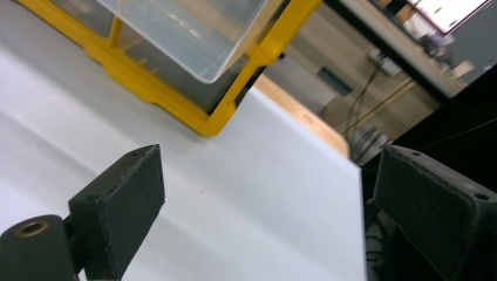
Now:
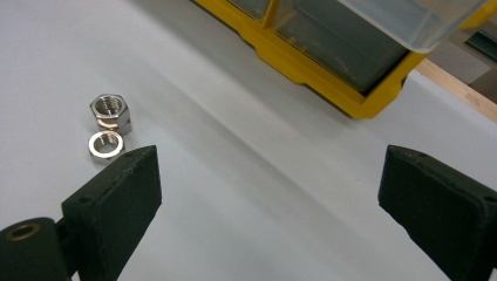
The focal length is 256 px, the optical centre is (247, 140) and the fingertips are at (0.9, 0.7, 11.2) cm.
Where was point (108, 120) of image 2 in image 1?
out of view
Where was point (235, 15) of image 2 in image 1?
[78, 31]
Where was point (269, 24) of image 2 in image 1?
[115, 44]
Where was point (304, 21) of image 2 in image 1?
[153, 46]
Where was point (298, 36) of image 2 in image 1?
[150, 58]
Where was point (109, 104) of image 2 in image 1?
out of view
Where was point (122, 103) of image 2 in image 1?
out of view
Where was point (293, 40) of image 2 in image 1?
[144, 61]
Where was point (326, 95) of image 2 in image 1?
[176, 114]
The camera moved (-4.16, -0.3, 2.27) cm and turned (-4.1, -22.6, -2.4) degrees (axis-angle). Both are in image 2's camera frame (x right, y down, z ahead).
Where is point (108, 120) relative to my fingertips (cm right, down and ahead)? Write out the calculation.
In image 1: out of view, so can't triangulate
Estimated depth ≈ 16.8 cm
Right of the camera = (x - centre x) · depth / focal length = (108 - 247) · 16.8 / 256 = -9.1 cm
Down from the camera = (y - centre y) · depth / focal length = (120 - 140) · 16.8 / 256 = -1.3 cm
From the fingertips = (right, down, depth) - fingertips = (-9.1, -1.3, 16.8) - (0.9, 0.7, 11.2) = (-10.0, -2.0, 5.6) cm
Between the fingers? no
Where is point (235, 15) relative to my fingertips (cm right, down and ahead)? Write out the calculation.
In image 1: (78, 31)
Lens distortion: small
Without the rotation = (78, 31) rotated by (4.1, 22.6, 2.4) degrees = (199, 23)
Parallax in x = 199 - 235 = -36 px
Pixels from centre = 199 - 247 = -48 px
Depth = (focal length · move right - pixels from centre · move ahead) / parallax = (256 · (-4.16) - (-48) · 2.27) / (-36) = (-1064.96 - (-108.96)) / (-36) = -956 / (-36) = 26.6 cm
Right of the camera = (x - centre x) · depth / focal length = (235 - 247) · 26.6 / 256 = -1.2 cm
Down from the camera = (y - centre y) · depth / focal length = (15 - 140) · 26.6 / 256 = -13.0 cm
From the fingertips = (right, down, depth) - fingertips = (-1.2, -13.0, 26.6) - (0.9, 0.7, 11.2) = (-2.1, -13.7, 15.4) cm
Between the fingers? no
